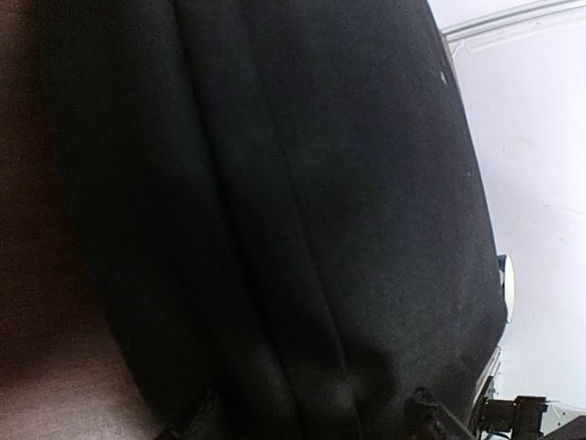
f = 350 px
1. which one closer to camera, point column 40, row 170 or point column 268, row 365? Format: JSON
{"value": "point column 268, row 365"}
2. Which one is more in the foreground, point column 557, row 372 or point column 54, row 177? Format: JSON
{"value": "point column 54, row 177"}
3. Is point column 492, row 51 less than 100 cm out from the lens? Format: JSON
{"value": true}
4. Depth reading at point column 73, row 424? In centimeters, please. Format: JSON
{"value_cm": 11.2}
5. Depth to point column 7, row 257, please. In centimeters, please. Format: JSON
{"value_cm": 10.5}
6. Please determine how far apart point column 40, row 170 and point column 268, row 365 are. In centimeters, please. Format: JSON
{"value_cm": 11.8}
